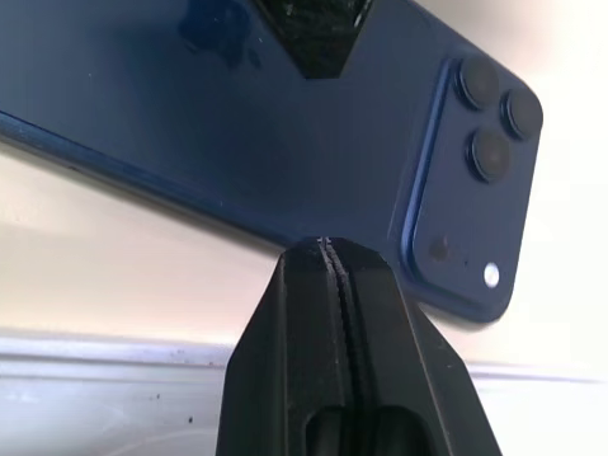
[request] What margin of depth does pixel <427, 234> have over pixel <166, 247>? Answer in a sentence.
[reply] Measured from the camera, pixel <427, 234> sits behind pixel <166, 247> by 31 mm.
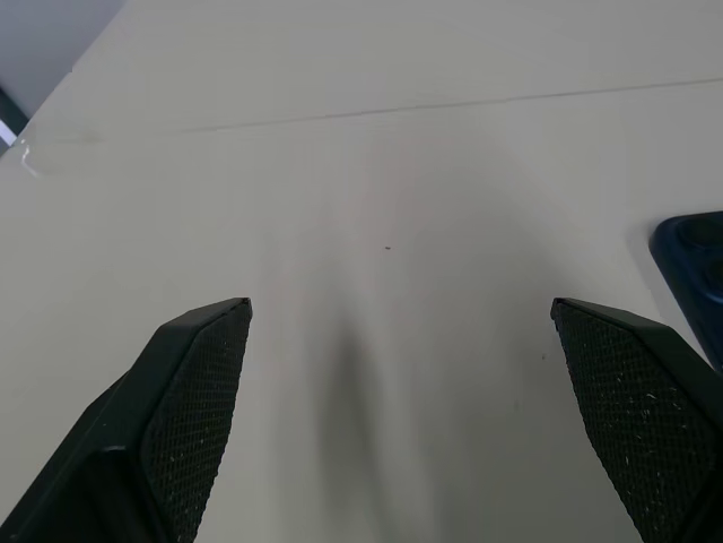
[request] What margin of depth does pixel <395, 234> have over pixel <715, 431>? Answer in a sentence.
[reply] Measured from the camera, pixel <395, 234> sits behind pixel <715, 431> by 142 mm.
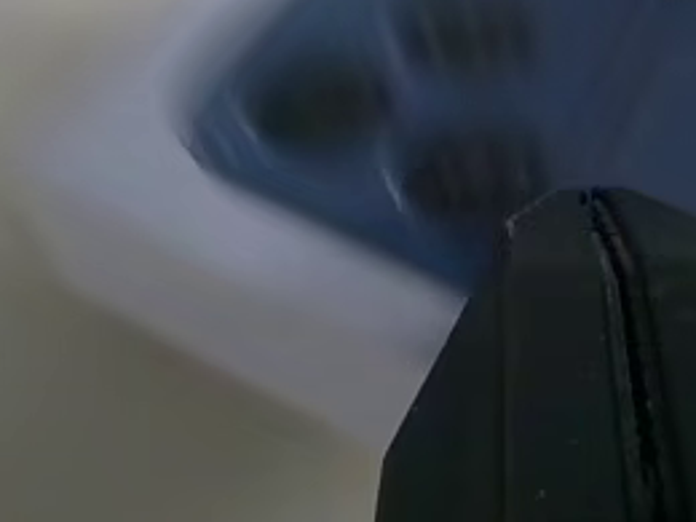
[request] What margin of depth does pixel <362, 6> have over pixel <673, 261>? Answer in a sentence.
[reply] Measured from the camera, pixel <362, 6> sits behind pixel <673, 261> by 55 mm.
